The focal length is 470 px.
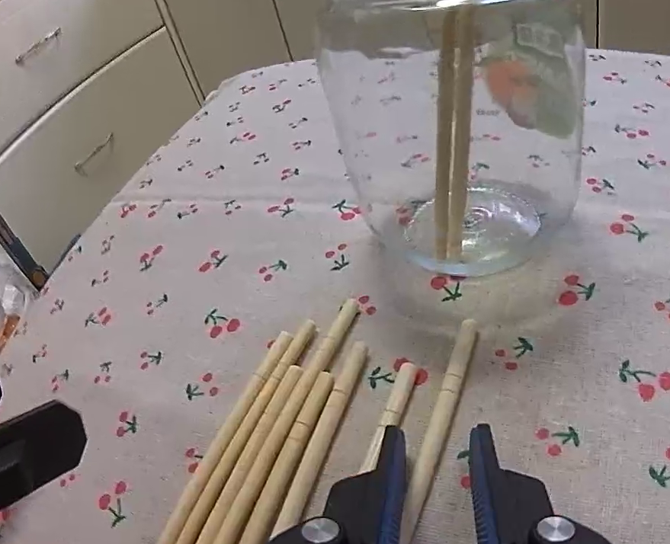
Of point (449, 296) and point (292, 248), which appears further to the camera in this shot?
point (292, 248)

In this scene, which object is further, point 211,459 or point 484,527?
point 211,459

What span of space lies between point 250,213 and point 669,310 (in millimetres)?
195

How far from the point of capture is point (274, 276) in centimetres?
19.9

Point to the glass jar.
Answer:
(450, 123)

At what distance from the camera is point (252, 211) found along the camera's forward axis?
240mm

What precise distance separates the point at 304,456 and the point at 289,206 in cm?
13.3

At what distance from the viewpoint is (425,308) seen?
16.3 centimetres

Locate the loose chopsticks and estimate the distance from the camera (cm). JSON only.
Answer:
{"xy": [283, 465], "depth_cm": 13.2}

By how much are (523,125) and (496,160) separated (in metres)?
0.014

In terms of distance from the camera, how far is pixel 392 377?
0.147m

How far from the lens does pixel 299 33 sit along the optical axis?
3.551 feet

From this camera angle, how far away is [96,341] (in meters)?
0.207

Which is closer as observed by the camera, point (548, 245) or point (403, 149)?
point (403, 149)

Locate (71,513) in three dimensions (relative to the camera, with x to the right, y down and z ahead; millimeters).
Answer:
(-108, 86, 144)

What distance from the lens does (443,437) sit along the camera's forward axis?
12.6cm

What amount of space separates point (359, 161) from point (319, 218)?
71mm

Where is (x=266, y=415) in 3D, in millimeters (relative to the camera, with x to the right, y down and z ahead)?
(-23, 45, 146)

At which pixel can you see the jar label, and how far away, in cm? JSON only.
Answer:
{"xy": [530, 79], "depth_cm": 11.5}

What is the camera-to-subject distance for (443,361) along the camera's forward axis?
5.71 inches
